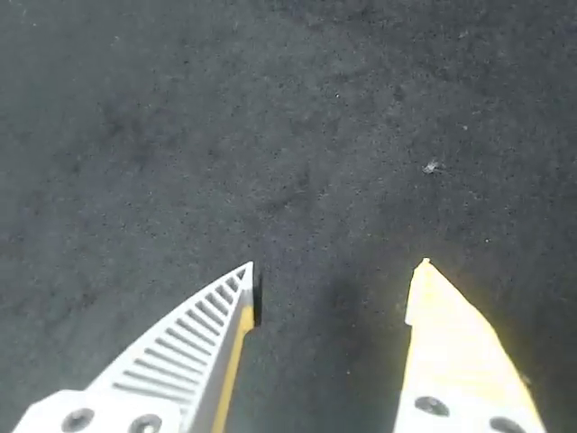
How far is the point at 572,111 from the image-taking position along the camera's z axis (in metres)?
0.177

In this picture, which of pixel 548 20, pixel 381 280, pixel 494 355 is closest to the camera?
pixel 494 355

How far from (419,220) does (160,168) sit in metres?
0.118

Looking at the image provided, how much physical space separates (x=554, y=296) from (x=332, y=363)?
90mm

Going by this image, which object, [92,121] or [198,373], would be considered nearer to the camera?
[198,373]

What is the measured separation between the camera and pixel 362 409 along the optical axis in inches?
6.09

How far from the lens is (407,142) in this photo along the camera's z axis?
181 millimetres

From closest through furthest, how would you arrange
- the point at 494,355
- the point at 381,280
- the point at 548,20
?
the point at 494,355, the point at 381,280, the point at 548,20

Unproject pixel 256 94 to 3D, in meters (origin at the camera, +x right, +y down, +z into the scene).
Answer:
(-0.011, -0.056, 0.195)

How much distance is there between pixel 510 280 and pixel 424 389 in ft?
0.350

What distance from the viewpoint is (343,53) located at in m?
0.196

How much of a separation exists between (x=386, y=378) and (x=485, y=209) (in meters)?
0.079

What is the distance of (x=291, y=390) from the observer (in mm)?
159

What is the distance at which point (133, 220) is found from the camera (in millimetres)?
185

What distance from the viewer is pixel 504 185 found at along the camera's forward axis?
171 mm

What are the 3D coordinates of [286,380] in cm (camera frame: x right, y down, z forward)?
(0.3, 6.6, 16.0)

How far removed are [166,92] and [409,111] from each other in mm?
116

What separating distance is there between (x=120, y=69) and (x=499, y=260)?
195 mm

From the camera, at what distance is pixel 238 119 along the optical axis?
0.633 feet

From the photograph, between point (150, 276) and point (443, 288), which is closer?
point (443, 288)

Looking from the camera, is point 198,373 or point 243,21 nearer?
point 198,373

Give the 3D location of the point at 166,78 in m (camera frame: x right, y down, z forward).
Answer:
(-0.055, -0.065, 0.203)

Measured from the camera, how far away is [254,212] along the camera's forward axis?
18.0cm
